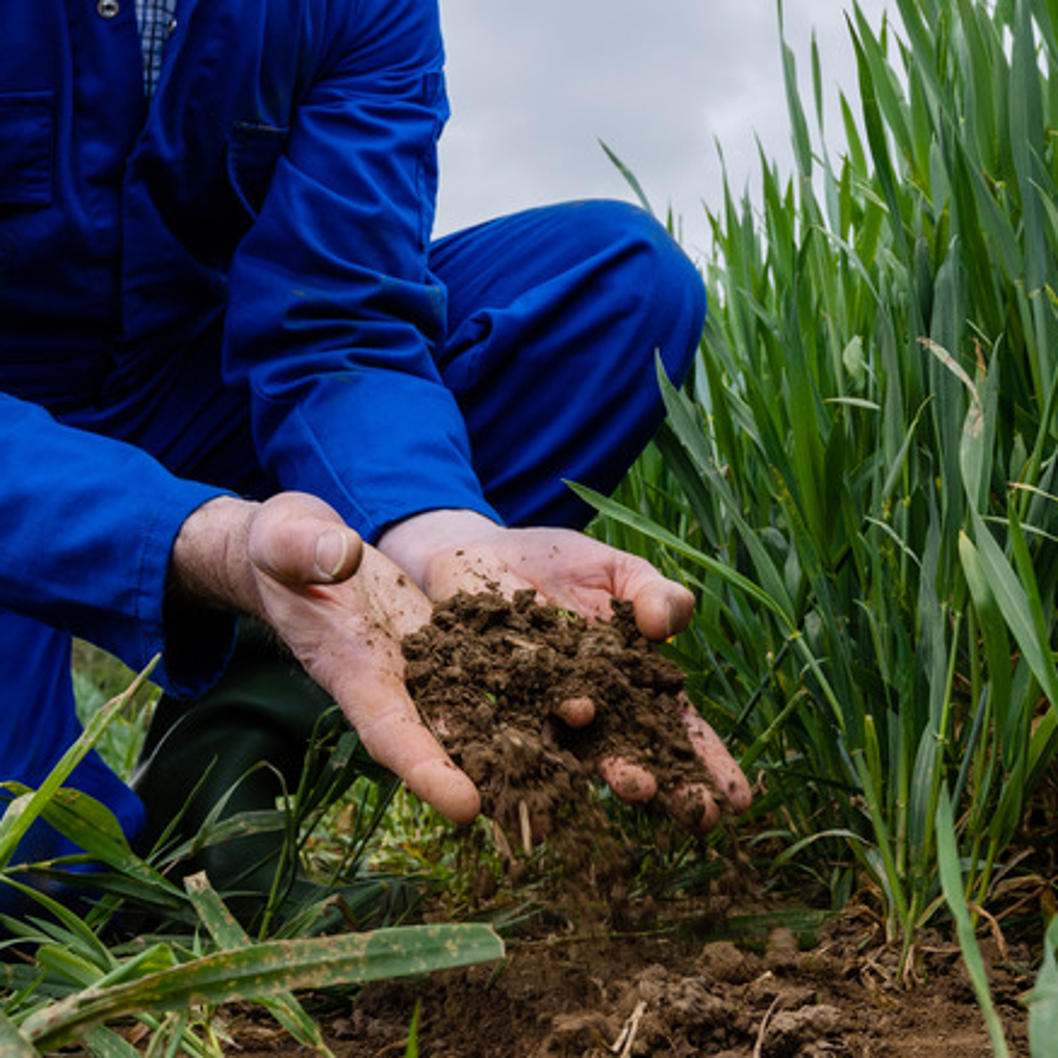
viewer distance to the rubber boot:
98.6 cm
